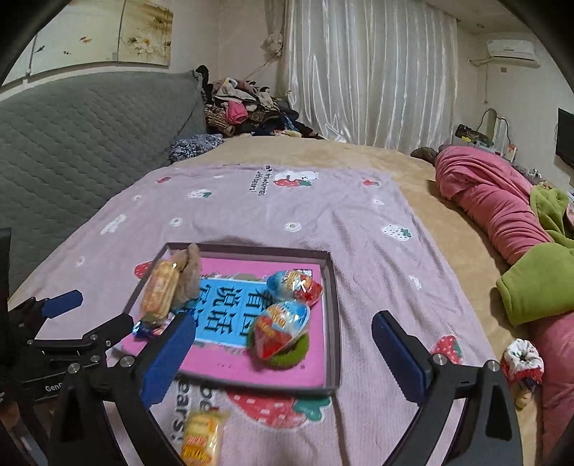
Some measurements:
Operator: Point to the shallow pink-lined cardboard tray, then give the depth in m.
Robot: (332, 315), 0.29 meters
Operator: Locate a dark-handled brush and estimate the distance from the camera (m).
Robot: This photo doesn't show any dark-handled brush.
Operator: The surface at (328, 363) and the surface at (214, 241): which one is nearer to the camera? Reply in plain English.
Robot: The surface at (328, 363), I think.
